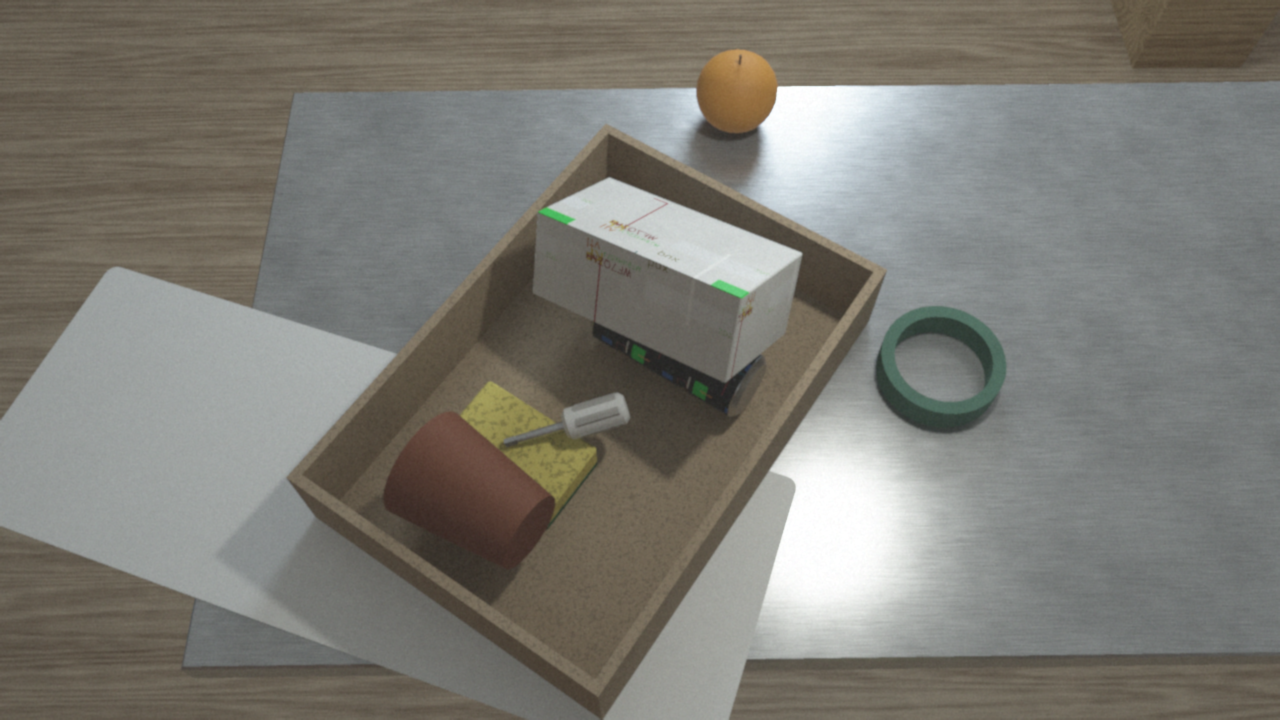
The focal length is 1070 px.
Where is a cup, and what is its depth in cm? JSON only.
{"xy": [468, 492], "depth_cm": 69.6}
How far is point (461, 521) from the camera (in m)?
0.70
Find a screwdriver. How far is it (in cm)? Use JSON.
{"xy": [582, 420], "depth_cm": 76.6}
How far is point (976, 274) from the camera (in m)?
0.90
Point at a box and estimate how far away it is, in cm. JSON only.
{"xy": [665, 276], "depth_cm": 71.9}
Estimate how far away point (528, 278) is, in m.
0.88
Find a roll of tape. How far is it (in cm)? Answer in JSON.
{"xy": [958, 330], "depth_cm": 85.6}
